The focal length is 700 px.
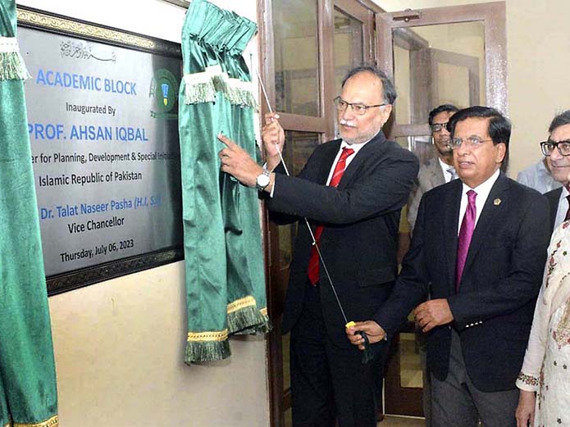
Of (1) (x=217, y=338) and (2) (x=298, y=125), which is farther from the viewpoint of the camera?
(2) (x=298, y=125)

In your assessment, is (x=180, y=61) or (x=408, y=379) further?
(x=408, y=379)

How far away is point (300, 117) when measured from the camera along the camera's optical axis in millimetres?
2954

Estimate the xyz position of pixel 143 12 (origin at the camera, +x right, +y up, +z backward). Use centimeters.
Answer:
(-40, 57, -201)

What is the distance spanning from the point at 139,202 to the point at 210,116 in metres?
0.34

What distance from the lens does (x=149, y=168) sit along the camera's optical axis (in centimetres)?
203

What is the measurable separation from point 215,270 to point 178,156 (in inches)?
14.6

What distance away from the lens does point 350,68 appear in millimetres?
3578

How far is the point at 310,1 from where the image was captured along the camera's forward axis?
3102 mm

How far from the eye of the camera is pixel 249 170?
2144mm

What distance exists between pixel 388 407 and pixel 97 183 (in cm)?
257

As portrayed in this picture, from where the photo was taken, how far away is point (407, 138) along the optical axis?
12.2 feet

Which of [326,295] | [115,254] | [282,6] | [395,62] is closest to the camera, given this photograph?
[115,254]

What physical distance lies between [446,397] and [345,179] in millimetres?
787

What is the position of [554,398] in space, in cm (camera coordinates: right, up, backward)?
(74, -51, -191)

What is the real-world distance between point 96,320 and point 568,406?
1271mm

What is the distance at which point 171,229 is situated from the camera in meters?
2.14

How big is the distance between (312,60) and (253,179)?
1193 millimetres

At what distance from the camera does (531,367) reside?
2.07 m

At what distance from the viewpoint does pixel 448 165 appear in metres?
3.21

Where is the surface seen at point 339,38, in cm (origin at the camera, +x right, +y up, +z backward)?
(26, 86, -343)

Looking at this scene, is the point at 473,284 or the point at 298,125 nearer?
the point at 473,284

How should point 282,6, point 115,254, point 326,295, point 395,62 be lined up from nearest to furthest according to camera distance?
point 115,254 < point 326,295 < point 282,6 < point 395,62
